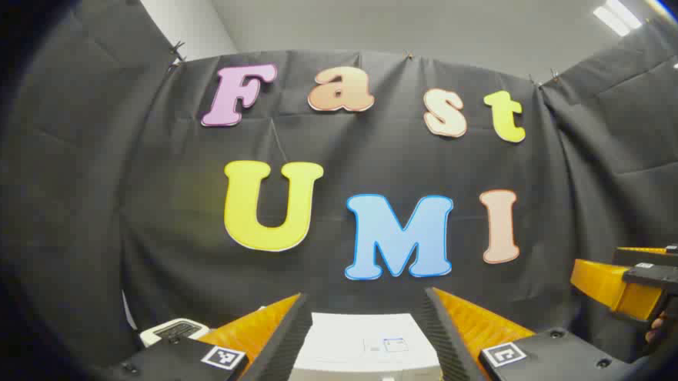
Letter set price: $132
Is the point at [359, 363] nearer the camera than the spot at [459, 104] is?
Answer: yes
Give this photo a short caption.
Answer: Colourful letters on a black backdrop, seen from a gripper.
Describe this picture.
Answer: A wide-angle view from a gripper with orange and black fingers shows a black cloth backdrop with colourful letters spelling "Fast UMI", and a white surface below.
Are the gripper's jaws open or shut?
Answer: Open.
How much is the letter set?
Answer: $132
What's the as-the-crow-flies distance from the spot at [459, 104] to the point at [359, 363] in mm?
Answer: roughly 1103 mm
